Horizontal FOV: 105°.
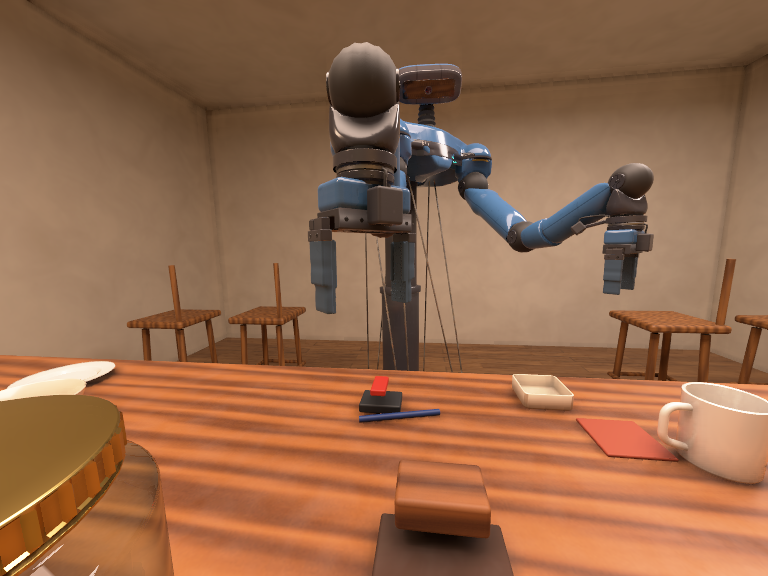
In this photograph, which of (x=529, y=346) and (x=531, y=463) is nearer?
(x=531, y=463)

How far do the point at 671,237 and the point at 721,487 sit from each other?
4098 millimetres

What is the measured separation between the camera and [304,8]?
7.146 feet

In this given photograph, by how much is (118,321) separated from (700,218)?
601.0cm

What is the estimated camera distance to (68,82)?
7.587 feet

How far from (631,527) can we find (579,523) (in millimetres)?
55

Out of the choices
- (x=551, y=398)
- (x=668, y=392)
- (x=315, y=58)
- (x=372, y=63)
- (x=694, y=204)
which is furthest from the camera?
(x=694, y=204)

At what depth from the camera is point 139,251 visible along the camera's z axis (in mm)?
2895

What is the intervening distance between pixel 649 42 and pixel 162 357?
18.309 ft

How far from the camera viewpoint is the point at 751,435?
1.222ft

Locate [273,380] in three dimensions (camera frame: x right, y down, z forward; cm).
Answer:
(-26.5, 22.2, 70.7)

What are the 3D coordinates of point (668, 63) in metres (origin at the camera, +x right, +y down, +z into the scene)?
(2.826, -2.230, 2.927)

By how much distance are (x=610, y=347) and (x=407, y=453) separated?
411.5 centimetres

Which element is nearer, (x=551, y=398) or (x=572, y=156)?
(x=551, y=398)

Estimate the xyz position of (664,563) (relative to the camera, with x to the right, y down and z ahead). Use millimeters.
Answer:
(278, 273, 292)

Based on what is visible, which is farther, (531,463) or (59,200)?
(59,200)

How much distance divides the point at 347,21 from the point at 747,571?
3178 millimetres

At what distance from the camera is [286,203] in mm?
3802

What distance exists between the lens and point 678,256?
3.304 m

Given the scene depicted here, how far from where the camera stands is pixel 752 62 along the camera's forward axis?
292.7cm

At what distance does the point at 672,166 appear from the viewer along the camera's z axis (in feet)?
10.459

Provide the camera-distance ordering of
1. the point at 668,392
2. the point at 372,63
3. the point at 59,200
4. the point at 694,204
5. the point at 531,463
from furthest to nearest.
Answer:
the point at 694,204
the point at 59,200
the point at 668,392
the point at 531,463
the point at 372,63

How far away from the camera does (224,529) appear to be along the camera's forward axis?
335mm
